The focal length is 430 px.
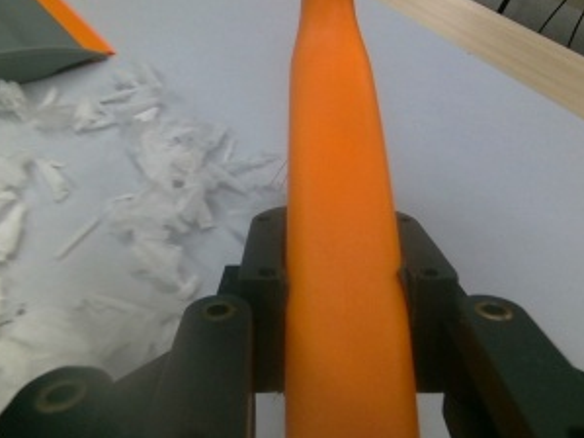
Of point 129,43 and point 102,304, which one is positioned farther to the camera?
point 129,43

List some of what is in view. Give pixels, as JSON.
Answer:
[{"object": "handle", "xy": [340, 180]}]

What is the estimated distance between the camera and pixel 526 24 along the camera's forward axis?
142.9 centimetres

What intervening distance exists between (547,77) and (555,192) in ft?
0.446

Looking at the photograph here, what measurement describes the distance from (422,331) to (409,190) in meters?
0.148

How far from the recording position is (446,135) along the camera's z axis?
23.8 centimetres

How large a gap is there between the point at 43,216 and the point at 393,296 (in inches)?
7.06

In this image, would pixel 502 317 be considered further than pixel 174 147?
No

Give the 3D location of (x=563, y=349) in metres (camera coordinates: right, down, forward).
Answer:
(0.112, 0.054, 0.173)

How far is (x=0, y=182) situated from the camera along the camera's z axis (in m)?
0.204

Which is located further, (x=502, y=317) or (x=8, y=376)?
(x=8, y=376)

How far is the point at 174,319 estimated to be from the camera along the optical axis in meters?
0.170

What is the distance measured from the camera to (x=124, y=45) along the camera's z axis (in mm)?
269

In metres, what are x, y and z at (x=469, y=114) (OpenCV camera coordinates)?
(0.105, -0.062, 0.249)

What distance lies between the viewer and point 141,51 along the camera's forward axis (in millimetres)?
267

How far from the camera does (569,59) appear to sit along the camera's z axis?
32.2 centimetres

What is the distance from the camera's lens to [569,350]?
0.566ft

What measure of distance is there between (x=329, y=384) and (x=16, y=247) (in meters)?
0.172
